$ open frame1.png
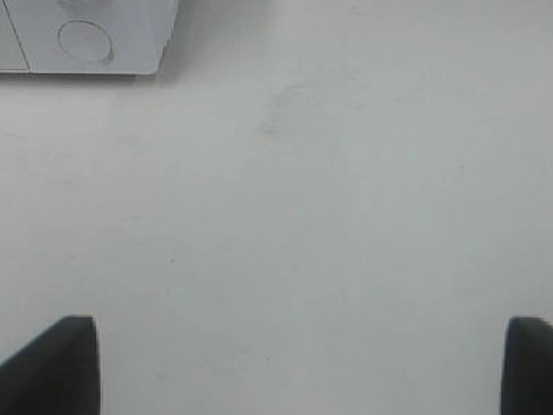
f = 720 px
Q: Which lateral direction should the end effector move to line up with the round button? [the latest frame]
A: Left.
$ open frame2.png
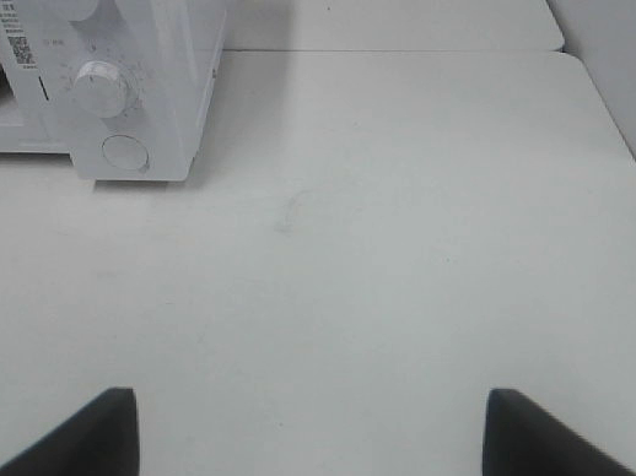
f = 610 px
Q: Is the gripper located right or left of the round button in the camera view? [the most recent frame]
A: Right.
